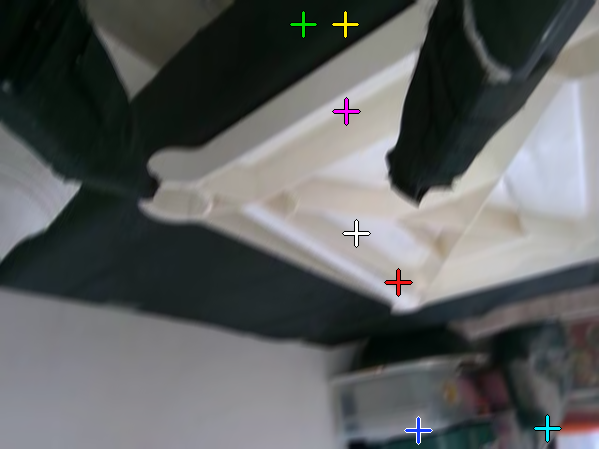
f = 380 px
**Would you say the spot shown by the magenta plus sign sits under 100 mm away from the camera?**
nope

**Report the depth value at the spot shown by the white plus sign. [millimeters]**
Maybe 453 mm.

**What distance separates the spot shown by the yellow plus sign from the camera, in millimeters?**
Approximately 225 mm.

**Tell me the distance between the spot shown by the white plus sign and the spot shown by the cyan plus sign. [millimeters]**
~1052 mm

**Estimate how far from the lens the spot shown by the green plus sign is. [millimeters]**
The spot shown by the green plus sign sits about 240 mm away.

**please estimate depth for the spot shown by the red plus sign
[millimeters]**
It's roughly 561 mm from the lens.

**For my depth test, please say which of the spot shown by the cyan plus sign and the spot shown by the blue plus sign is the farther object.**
The spot shown by the cyan plus sign is more distant.

